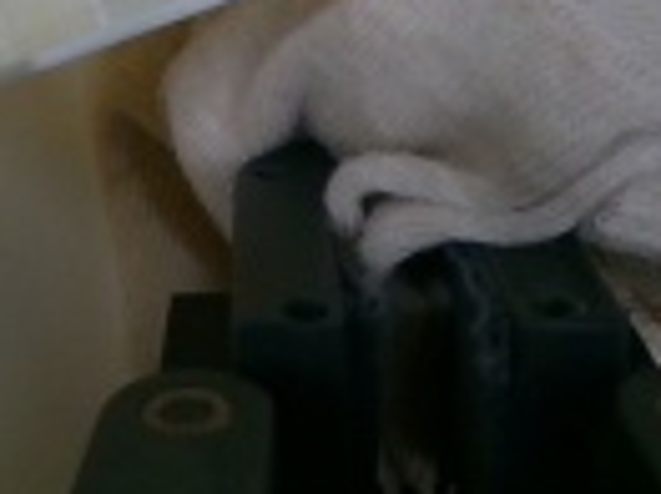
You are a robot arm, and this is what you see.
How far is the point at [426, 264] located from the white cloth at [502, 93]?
1.5 cm
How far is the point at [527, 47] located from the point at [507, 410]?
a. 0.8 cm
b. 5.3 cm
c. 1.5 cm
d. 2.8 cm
d
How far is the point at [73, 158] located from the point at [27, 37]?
1.9 cm
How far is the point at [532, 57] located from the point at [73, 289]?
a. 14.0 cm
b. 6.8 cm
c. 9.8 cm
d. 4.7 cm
b
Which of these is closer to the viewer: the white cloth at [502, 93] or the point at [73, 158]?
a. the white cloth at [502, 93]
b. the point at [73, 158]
a
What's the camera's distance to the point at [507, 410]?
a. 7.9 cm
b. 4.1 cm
a
